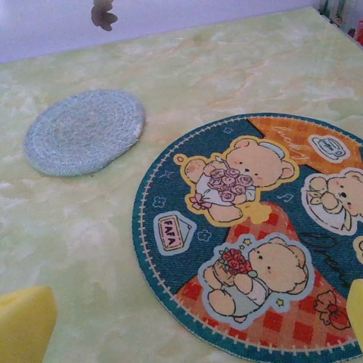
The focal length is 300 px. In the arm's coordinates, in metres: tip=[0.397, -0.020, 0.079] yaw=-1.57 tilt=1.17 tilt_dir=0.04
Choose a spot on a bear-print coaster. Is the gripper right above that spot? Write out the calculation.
Bear-print coaster: at (284, 242)
Where the gripper would land: (214, 348)
Offset right in the image ≈ 0.044 m
Offset up in the image ≈ 0.053 m
Image right, in the arm's axes = (cos(yaw), sin(yaw)) = (cos(-1.57), sin(-1.57)) = (0.001, -1.000)
Image up, in the arm's axes = (-sin(yaw), cos(yaw)) = (1.000, 0.001)
Move = offset right × image right + offset up × image up = 0.044 × (0.001, -1.000) + 0.053 × (1.000, 0.001) = (0.053, -0.044) m
New position = tip + move = (0.397, -0.020) + (0.053, -0.044) = (0.450, -0.064) m
Distance to move = √(0.053² + (-0.044)²) = 0.069 m
Lined up (within 0.02 m)? 0.069 ≥ 0.02, so no
